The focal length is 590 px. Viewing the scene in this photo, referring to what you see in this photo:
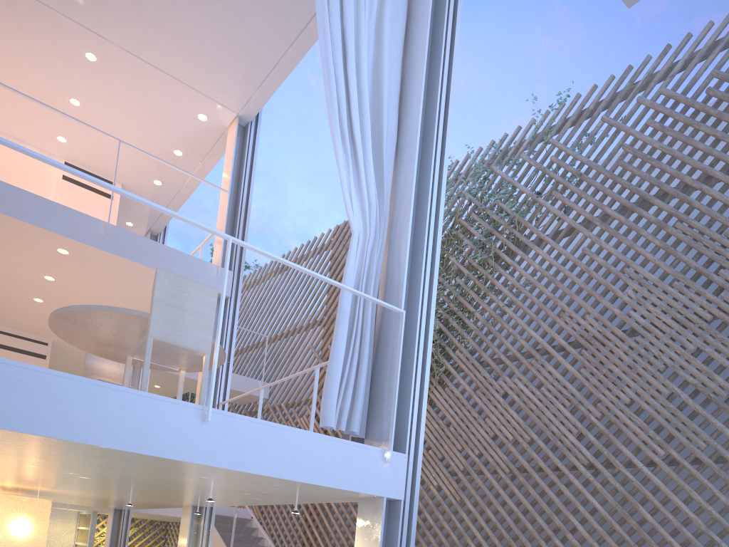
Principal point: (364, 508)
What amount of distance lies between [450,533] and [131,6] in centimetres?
347

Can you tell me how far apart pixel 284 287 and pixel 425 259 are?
440 cm

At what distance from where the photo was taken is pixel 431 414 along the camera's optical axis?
4457mm

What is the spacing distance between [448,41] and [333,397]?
4.86 feet

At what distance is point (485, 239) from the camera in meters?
4.11

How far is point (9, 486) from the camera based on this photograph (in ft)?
11.2

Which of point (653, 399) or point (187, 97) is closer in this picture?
point (653, 399)

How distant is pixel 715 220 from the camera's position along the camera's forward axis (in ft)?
10.2

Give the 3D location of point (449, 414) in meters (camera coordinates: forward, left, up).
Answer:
(4.21, -0.61, 0.68)

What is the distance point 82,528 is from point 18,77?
404cm

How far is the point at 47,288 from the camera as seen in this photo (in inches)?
150

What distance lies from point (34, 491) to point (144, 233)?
289cm

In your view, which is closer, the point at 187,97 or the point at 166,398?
the point at 166,398

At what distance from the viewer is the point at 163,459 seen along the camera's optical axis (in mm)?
1618

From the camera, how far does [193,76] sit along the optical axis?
3.45m

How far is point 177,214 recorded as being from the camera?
1576 millimetres

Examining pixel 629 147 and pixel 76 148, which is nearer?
pixel 629 147

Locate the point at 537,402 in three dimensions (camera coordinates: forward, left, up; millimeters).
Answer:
(3690, -1092, 670)

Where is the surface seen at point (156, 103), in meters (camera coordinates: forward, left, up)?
(3.70, 1.31, 2.56)

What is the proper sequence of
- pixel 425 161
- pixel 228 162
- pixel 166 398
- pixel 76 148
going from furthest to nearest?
pixel 76 148 > pixel 228 162 > pixel 425 161 > pixel 166 398

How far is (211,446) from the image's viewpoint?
1656 millimetres

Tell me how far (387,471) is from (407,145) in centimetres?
123

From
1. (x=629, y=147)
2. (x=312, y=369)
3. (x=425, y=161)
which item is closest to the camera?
(x=425, y=161)
